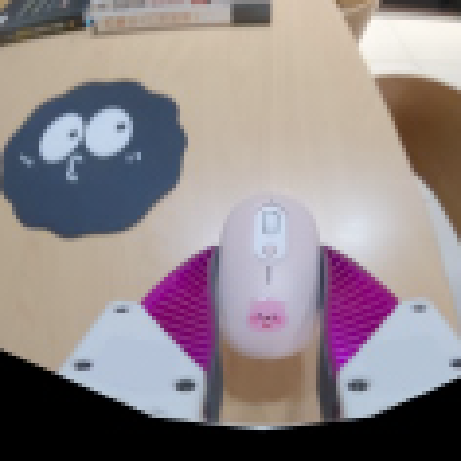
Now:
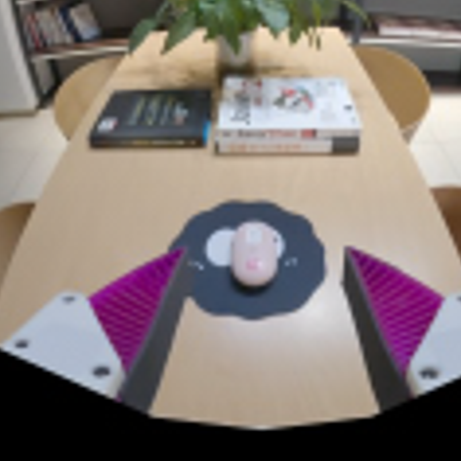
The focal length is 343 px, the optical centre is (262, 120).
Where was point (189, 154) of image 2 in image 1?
[67, 38]
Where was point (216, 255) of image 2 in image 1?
[50, 148]
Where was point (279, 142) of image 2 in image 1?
[164, 12]
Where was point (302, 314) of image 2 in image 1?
[133, 235]
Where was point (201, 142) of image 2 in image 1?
[80, 23]
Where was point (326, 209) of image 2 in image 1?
[206, 88]
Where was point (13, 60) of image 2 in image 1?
out of view
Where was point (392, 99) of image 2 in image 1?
out of view
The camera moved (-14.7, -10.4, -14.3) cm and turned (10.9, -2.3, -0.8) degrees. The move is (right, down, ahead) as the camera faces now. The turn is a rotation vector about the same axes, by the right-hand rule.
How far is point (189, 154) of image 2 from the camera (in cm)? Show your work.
Match in image 1: (67, 38)
Lens distortion: too large to triangulate
Depth ≈ 63.1 cm
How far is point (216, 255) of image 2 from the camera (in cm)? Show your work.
Match in image 1: (50, 148)
Lens distortion: too large to triangulate
Depth ≈ 44.8 cm
